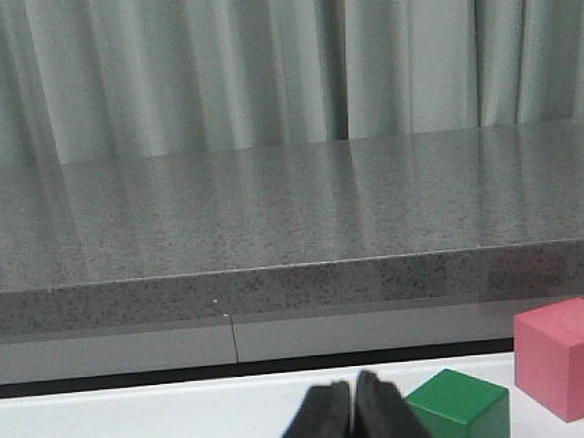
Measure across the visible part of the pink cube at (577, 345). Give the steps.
Actual span ≈ 8.8 cm
Edge pixels: (577, 299), (577, 418)
Span in pixels = 418 - 299 = 119 px
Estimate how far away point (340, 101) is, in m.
1.085
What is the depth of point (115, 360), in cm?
56.4
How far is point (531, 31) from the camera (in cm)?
104.0
